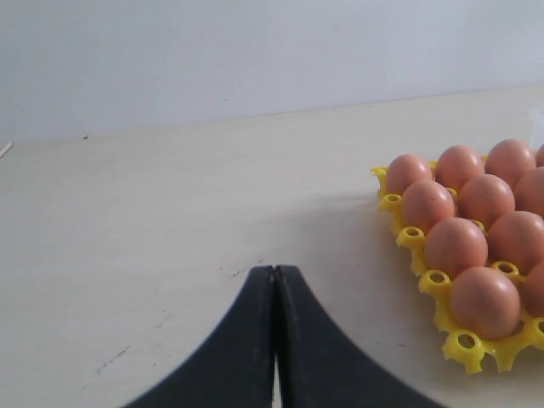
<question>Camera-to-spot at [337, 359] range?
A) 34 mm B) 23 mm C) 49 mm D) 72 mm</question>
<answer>D) 72 mm</answer>
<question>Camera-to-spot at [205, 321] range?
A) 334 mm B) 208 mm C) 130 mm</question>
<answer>A) 334 mm</answer>
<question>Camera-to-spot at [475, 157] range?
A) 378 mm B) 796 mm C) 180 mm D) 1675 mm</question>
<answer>A) 378 mm</answer>
